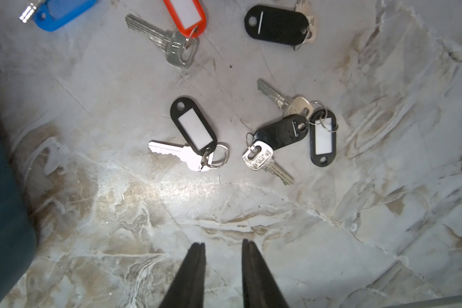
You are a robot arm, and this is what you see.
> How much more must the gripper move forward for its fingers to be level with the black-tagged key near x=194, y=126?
86 millimeters
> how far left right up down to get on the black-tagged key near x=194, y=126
left by 25 millimeters, then up by 21 millimeters
